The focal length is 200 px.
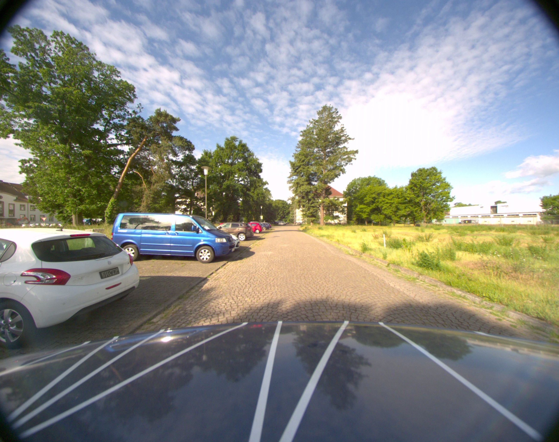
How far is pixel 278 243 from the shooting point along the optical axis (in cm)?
1493

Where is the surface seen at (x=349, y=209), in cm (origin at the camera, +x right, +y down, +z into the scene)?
(2598, -530, 7382)

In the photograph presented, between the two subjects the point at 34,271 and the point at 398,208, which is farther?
the point at 398,208

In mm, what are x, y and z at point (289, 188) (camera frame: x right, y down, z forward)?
(2396, -9377, 53271)

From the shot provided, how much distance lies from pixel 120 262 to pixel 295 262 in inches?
225

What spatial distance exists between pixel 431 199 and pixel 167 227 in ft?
133

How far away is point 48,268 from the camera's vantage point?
106 inches

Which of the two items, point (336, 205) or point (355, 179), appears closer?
point (336, 205)

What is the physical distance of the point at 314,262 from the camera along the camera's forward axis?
25.4ft

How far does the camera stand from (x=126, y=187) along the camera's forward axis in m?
31.6

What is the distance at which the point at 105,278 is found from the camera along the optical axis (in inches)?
129

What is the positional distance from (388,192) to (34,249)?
54843mm

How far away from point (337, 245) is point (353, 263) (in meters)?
5.86

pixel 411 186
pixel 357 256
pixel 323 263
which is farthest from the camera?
pixel 411 186

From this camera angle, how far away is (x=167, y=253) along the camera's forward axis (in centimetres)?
765

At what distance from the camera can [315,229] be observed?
3255cm

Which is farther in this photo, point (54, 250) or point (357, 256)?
point (357, 256)

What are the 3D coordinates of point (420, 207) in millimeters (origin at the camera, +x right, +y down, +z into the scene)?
(24653, -2696, 34622)

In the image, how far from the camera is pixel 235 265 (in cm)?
809

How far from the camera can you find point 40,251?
2776mm

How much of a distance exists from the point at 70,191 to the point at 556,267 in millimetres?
43821

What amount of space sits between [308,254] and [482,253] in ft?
23.6

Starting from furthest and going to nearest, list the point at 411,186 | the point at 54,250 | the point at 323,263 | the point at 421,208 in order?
the point at 421,208 → the point at 411,186 → the point at 323,263 → the point at 54,250
